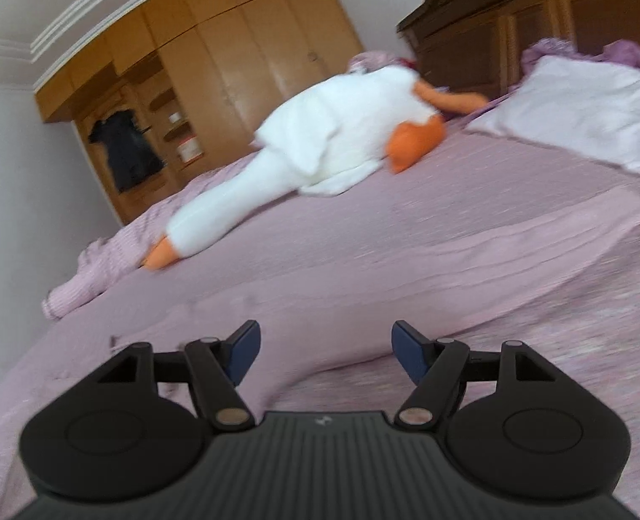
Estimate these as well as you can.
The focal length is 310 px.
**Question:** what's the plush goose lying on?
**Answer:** the bed

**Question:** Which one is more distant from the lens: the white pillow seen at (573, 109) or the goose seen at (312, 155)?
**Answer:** The goose.

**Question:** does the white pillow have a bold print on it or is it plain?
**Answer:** It looks plain white with no bold print.

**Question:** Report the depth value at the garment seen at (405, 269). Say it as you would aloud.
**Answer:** Thirty-two centimetres.

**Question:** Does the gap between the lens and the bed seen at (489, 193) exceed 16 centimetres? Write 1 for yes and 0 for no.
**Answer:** 1

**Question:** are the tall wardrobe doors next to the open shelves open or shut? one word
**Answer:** Shut

